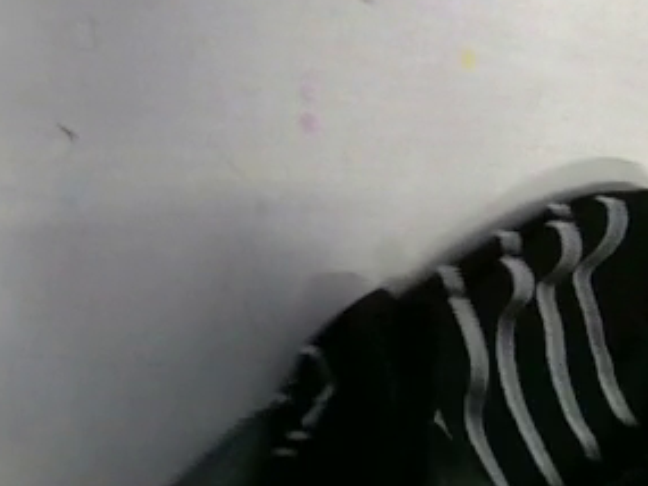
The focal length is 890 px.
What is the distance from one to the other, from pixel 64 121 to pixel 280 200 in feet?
0.116

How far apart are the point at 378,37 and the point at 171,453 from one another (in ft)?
0.241

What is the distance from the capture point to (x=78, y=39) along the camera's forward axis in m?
0.118

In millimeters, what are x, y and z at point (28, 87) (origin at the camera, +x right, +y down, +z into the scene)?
(-37, -19, 116)

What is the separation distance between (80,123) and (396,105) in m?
0.051

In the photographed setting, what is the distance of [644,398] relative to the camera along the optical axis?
0.622 feet

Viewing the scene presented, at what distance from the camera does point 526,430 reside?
172mm

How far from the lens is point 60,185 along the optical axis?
0.398 feet

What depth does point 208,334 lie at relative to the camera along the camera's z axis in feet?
0.460

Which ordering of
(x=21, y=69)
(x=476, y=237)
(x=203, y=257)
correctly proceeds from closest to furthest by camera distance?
(x=21, y=69) → (x=203, y=257) → (x=476, y=237)

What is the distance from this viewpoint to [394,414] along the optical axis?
144 millimetres

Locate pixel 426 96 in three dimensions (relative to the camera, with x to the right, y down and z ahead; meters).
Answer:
(0.017, -0.024, 0.149)

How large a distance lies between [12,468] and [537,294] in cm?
9.6

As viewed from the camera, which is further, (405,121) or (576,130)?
(576,130)

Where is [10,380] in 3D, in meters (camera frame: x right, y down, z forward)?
(-0.044, 0.019, 0.125)

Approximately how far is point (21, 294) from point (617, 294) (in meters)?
0.113

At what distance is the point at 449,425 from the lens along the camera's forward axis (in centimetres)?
15.4

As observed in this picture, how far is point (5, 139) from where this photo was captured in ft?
0.381

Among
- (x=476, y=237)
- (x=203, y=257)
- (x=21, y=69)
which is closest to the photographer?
(x=21, y=69)

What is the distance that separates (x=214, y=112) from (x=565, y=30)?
0.069 meters

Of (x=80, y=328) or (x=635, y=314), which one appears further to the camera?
(x=635, y=314)

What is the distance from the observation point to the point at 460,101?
0.503 ft

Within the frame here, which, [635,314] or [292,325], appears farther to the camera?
[635,314]
